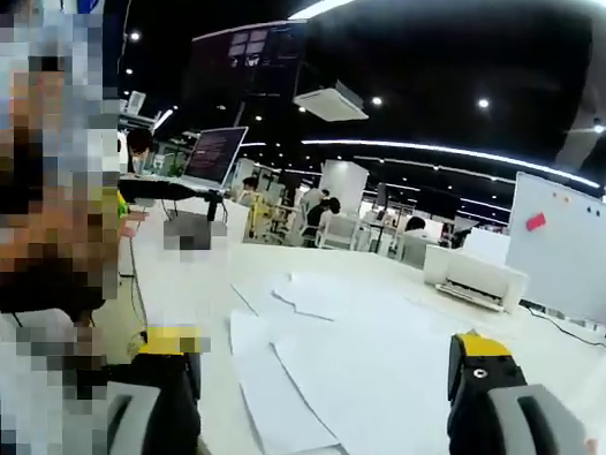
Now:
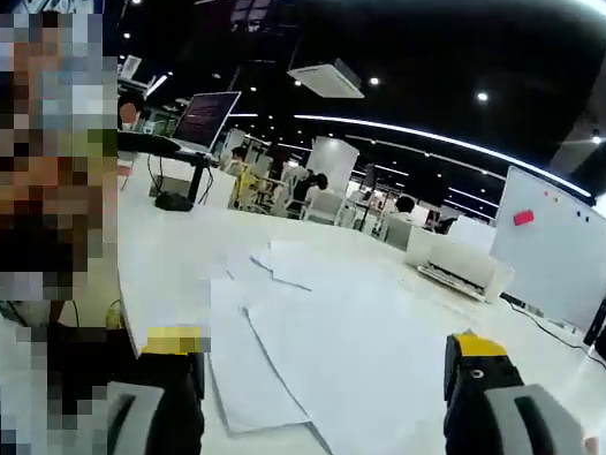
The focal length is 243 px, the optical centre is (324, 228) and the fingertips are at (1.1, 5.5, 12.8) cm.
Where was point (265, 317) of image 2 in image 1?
[291, 350]
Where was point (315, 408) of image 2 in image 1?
[343, 431]
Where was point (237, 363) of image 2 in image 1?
[269, 395]
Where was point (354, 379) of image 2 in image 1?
[378, 402]
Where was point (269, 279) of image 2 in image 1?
[292, 313]
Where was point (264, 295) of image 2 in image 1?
[288, 329]
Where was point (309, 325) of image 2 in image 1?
[333, 355]
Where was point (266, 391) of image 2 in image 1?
[297, 418]
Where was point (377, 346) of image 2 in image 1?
[399, 369]
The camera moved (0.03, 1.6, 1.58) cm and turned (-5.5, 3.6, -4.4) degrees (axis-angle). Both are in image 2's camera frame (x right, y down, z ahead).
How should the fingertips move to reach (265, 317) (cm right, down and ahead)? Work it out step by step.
Match in image 1: (291, 350)
Lens distortion: too large to triangulate
Depth ≈ 25.5 cm
Right of the camera ≈ -6.6 cm
Down from the camera ≈ 10.0 cm
From the fingertips = (right, down, depth) - fingertips = (-6.6, 10.0, 25.5) - (1.1, 5.5, 12.8) = (-7.7, 4.5, 12.7) cm
Between the fingers? no
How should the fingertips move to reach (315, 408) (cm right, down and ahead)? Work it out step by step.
Match in image 1: (343, 431)
Lens distortion: too large to triangulate
Depth ≈ 14.9 cm
Right of the camera ≈ -0.7 cm
Down from the camera ≈ 13.8 cm
From the fingertips = (right, down, depth) - fingertips = (-0.7, 13.8, 14.9) - (1.1, 5.5, 12.8) = (-1.8, 8.3, 2.1) cm
Between the fingers? no
